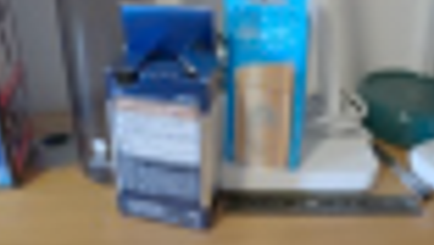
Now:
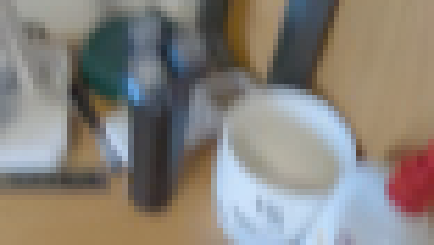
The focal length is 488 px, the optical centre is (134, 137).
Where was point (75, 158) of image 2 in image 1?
[381, 185]
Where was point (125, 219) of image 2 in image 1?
out of view
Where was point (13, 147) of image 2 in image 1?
[325, 167]
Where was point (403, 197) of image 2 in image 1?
out of view
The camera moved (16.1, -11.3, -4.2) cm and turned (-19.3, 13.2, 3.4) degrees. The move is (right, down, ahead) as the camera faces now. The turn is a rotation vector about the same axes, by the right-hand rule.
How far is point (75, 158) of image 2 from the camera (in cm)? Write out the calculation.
Match in image 1: (381, 185)
Lens distortion: too large to triangulate
Depth ≈ 42.1 cm
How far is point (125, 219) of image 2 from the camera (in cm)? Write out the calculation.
Match in image 1: out of view, so can't triangulate
Depth ≈ 38.4 cm
